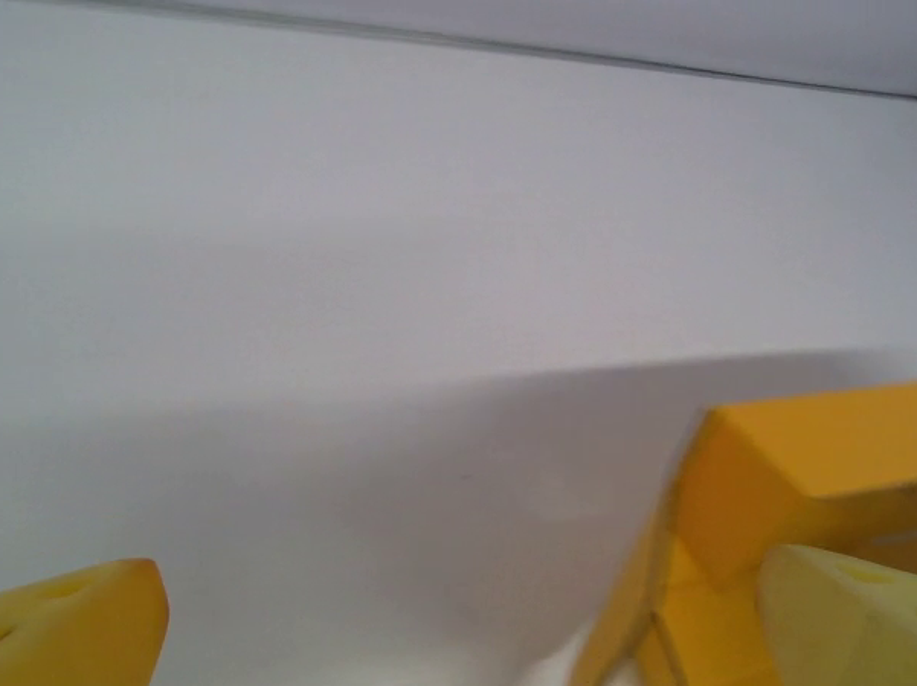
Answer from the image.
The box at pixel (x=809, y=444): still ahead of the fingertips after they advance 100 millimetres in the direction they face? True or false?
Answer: false
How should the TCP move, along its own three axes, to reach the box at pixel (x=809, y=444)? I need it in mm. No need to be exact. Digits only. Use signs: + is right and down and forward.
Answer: [108, 27, 82]
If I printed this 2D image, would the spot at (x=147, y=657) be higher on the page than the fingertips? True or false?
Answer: false
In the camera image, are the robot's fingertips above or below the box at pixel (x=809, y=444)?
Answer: below
